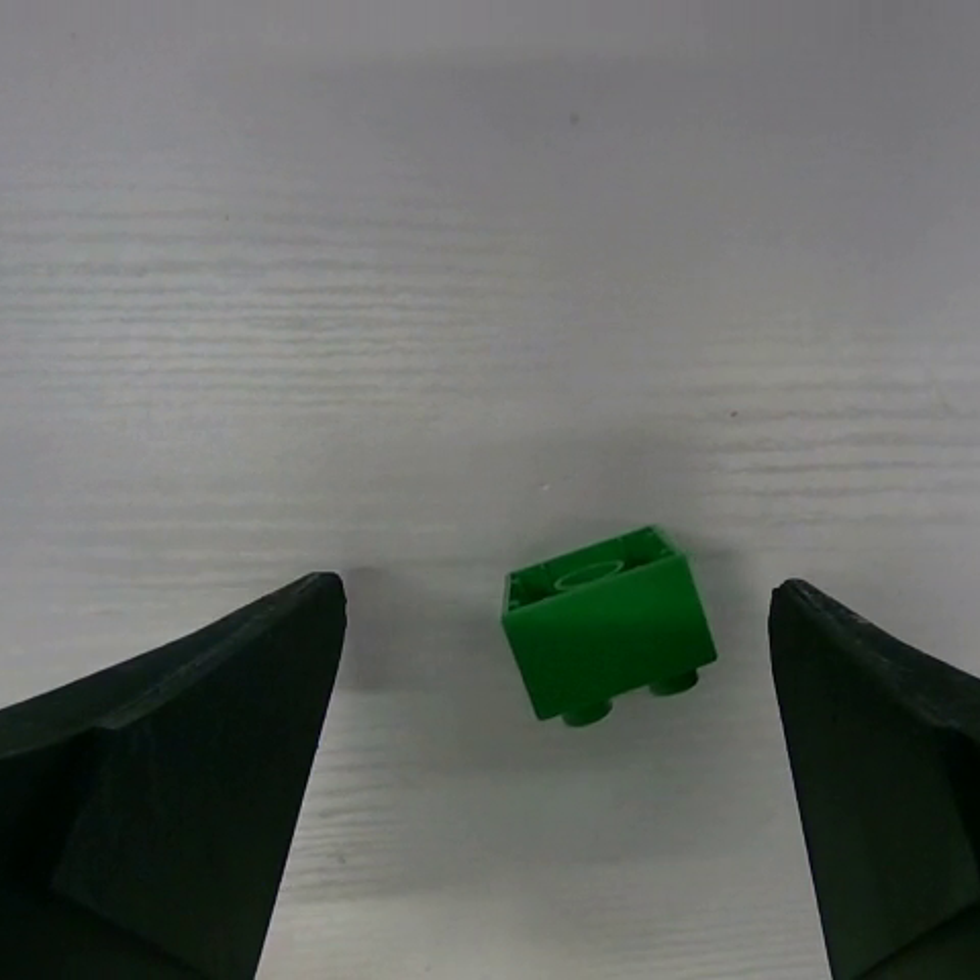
**Question:** Would you mind estimating how wide the small green brick is, in cm? Leave out the unit.
**Answer:** 3

